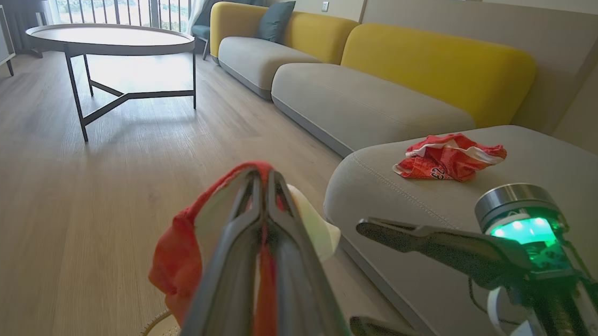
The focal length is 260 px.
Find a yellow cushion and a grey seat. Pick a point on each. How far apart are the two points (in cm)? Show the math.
Yellow cushion: pixel (470, 72), depth ≈ 130.3 cm
Grey seat: pixel (422, 286), depth ≈ 55.4 cm
Difference in the image plane ≈ 96.1 cm
Depth difference = 130.3 - 55.4 = 74.9 cm
Straight-line distance = sqrt(difference in the image plane^2 + depth difference^2) = sqrt(96.1^2 + 74.9^2) = 121.8 cm
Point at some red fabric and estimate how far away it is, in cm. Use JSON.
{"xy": [448, 157], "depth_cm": 60.6}
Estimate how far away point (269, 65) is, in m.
1.953
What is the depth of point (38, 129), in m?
1.269
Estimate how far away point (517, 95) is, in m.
1.282
